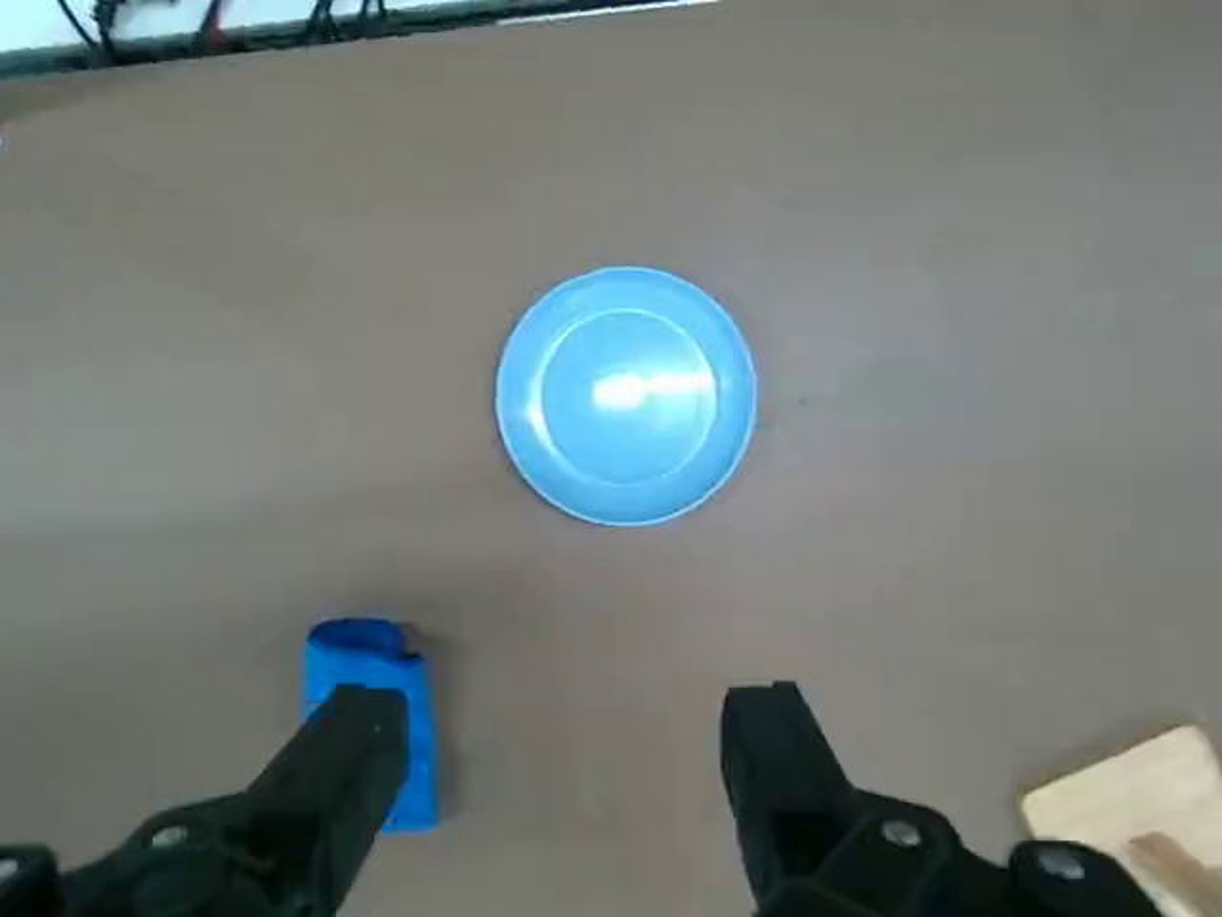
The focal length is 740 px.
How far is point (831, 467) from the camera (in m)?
0.59
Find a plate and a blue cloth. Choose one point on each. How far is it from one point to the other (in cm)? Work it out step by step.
Plate: pixel (625, 377), depth ≈ 58.0 cm
Blue cloth: pixel (350, 650), depth ≈ 57.0 cm
Gap in the image plane ≈ 30.1 cm
Depth gap = 58.0 - 57.0 = 1.0 cm
Straight-line distance = √(gap in the image plane² + depth gap²) = √(30.1² + 1.0²) = 30.1 cm
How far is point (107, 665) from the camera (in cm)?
60.0
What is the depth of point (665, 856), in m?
0.61
